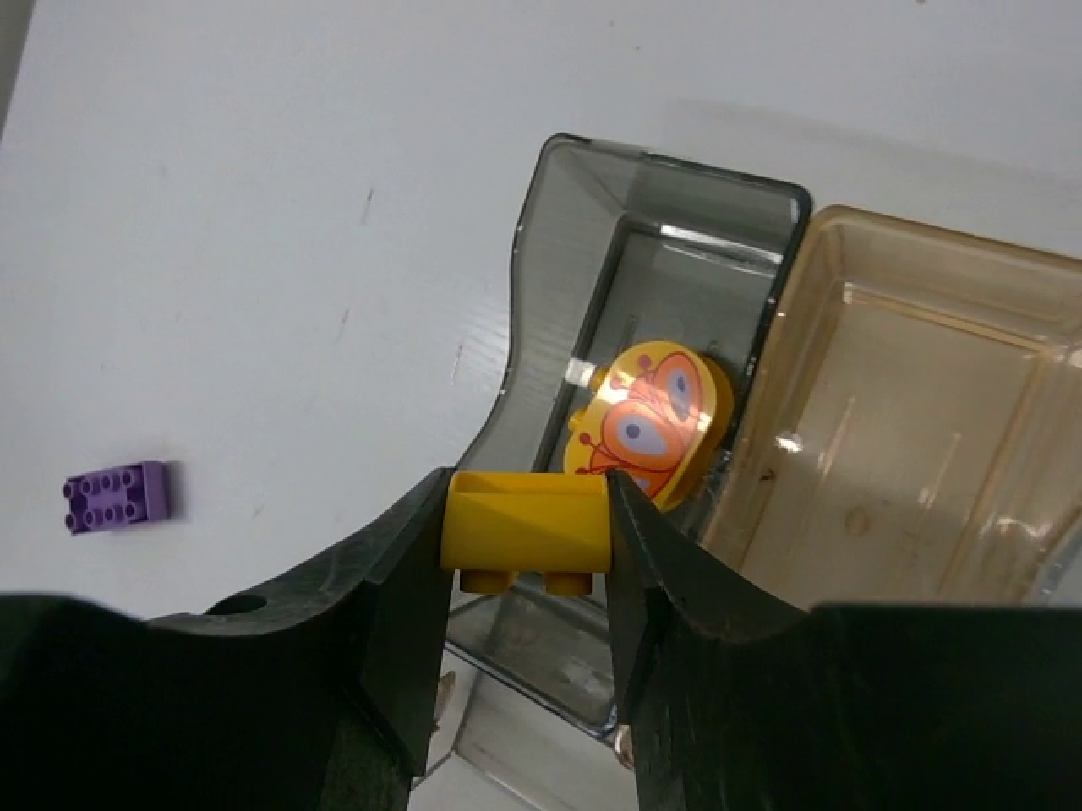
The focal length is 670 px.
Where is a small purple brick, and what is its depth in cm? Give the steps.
Location: (114, 497)
Opposite edges: (109, 468), (121, 528)
Size in pixels = √((121 − 109)² + (528 − 468)²) = 61 px
Real size ≈ 3.1 cm
Distance = focal length × real size / size in pixels = 670 × 3.1 / 61 = 34.0 cm
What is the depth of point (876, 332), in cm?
21.8
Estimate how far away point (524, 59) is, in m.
0.27
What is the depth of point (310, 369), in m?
0.31
